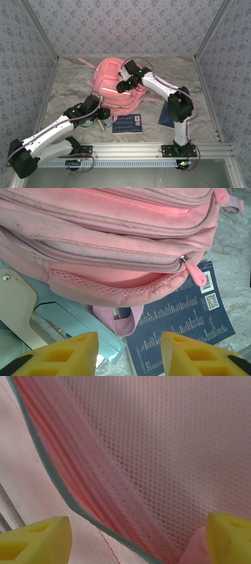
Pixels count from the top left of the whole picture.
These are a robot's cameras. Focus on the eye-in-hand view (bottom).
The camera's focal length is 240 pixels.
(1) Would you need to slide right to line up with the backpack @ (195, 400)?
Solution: yes
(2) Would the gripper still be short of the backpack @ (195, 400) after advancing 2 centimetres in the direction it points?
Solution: yes
